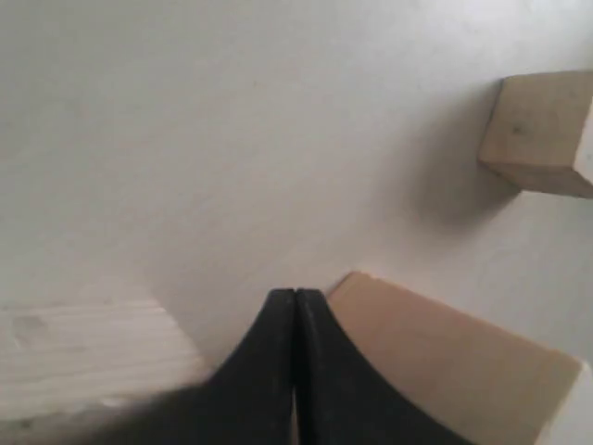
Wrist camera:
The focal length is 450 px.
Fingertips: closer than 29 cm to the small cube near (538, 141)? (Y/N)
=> Y.
